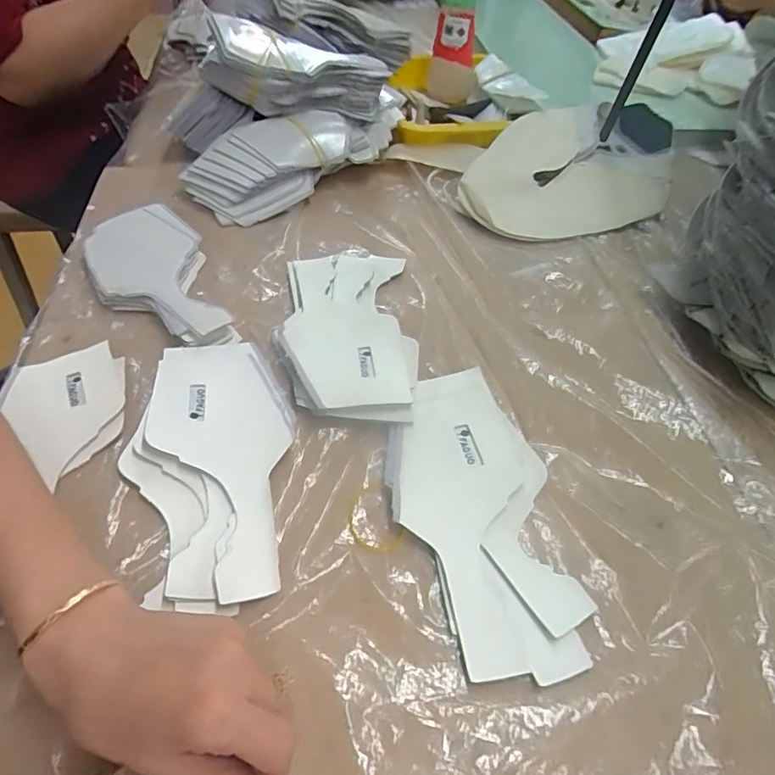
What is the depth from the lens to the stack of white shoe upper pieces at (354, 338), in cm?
44.1
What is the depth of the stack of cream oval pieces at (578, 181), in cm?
58.3
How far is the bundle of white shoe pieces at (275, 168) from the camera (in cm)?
58.1
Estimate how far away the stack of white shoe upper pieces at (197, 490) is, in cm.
35.1
